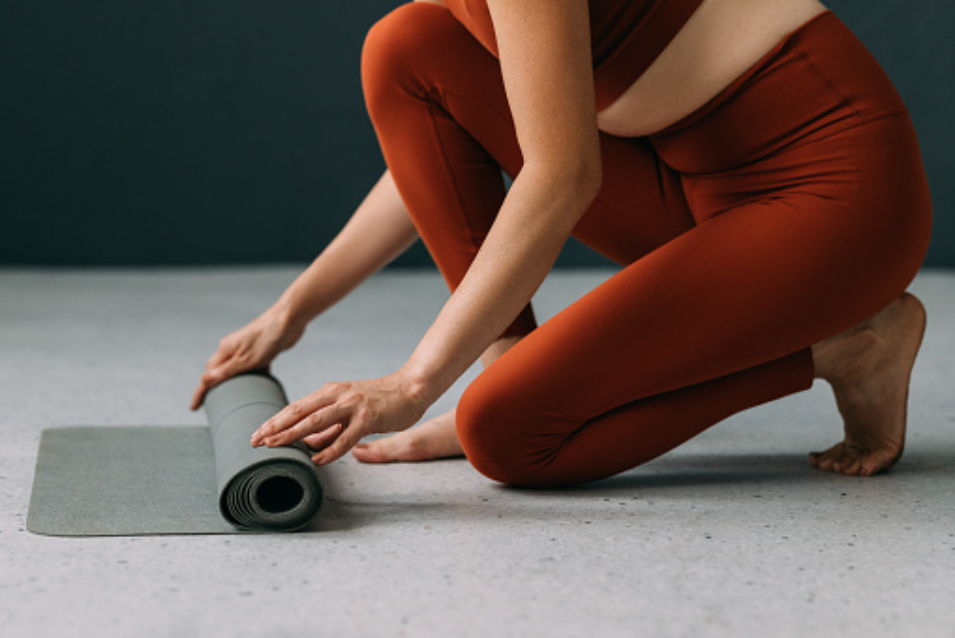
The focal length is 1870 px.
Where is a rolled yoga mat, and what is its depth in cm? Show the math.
Location: (177, 475)
Edge pixels: (34, 490), (308, 460)
Span in the image = √((308 − 34)² + (490 − 460)²) = 276 px
Physical span ≈ 26.0 cm
Distance = focal length × physical span / span in the image = 1870 × 26.0 / 276 = 176.2 cm
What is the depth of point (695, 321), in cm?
174.0
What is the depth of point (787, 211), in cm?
175.6
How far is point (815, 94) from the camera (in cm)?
176.1
